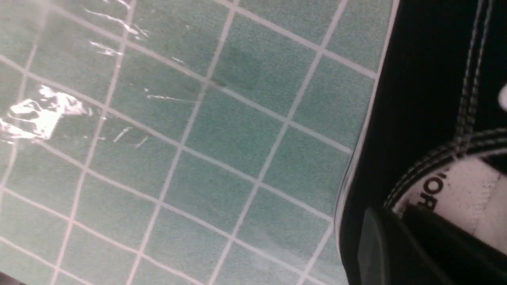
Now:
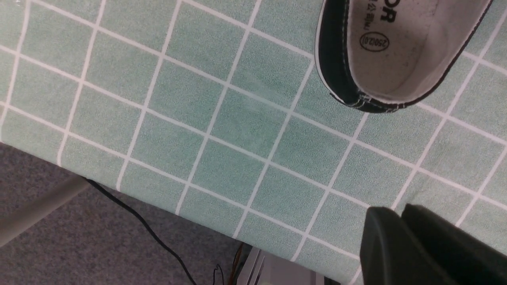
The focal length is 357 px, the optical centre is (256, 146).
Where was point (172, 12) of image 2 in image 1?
[171, 159]
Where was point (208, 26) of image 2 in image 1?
[212, 176]
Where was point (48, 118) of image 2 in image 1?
[38, 253]
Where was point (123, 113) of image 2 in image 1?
[116, 256]
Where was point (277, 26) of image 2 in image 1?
[292, 183]
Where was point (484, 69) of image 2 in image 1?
out of view
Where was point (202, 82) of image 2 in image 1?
[204, 233]
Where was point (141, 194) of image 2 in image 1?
out of view
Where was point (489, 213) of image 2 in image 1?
out of view
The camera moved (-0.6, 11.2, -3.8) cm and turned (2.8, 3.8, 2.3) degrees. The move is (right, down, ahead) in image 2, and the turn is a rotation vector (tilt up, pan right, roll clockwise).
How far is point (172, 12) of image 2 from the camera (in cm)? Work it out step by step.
Match in image 1: (171, 159)
Lens distortion: small
Corrected for the turn = (171, 159) rotated by (-2.8, -3.8, -2.3) degrees = (146, 181)
Parallax in y = 181 − 12 = 169 px
Pixels from centre = 181 − 146 = 35 px
Depth = (focal length × move down − pixels from centre × move ahead) / parallax = (357 × 11.2 − 35 × (-3.8)) / 169 = (3998.4 − (-133)) / 169 = 4131.4 / 169 = 24.4 cm
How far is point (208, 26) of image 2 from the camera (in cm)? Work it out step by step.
Match in image 1: (212, 176)
Lens distortion: small
Corrected for the turn = (212, 176) rotated by (-2.8, -3.8, -2.3) degrees = (189, 196)
Parallax in y = 196 − 26 = 170 px
Pixels from centre = 196 − 146 = 50 px
Depth = (focal length × move down − pixels from centre × move ahead) / parallax = (357 × 11.2 − 50 × (-3.8)) / 170 = (3998.4 − (-190)) / 170 = 4188.4 / 170 = 24.6 cm
